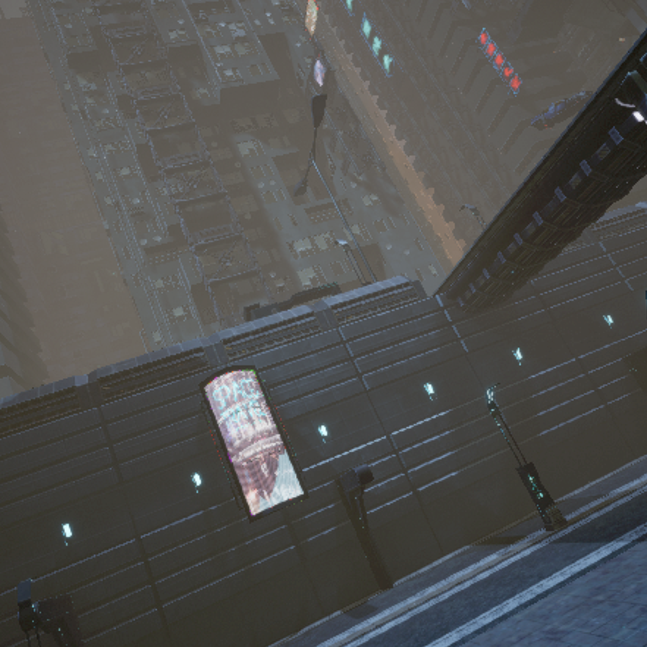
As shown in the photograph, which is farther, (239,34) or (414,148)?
(414,148)

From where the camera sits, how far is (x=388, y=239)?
45.9m

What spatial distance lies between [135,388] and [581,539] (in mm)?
18562

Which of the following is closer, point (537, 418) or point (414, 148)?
point (537, 418)

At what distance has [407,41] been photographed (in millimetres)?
61944

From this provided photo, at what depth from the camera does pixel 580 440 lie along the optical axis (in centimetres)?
2428

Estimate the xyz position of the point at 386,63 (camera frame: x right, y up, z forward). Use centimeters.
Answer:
(807, 3348, 6688)

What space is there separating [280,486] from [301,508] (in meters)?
1.32

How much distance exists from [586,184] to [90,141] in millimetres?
45663

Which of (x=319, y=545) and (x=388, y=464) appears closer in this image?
(x=319, y=545)

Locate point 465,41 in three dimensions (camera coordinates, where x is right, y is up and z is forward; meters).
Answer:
(15.61, 30.70, 57.28)

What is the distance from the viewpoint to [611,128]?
16.6m

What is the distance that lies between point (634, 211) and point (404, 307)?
1889 centimetres

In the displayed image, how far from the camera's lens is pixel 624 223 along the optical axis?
3265cm

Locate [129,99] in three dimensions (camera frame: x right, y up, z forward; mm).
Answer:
(-17745, 20093, 44785)

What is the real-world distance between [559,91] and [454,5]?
1522 centimetres

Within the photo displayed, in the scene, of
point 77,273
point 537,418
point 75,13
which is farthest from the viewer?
point 77,273

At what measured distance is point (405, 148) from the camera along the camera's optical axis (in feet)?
236

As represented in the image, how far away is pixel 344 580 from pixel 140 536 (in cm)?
886

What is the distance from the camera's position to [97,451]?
1926 centimetres

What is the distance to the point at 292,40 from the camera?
51.0 m

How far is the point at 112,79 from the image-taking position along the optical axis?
46104mm

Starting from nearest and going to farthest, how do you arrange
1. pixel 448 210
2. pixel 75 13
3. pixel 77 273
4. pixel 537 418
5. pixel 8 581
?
pixel 8 581 → pixel 537 418 → pixel 75 13 → pixel 448 210 → pixel 77 273
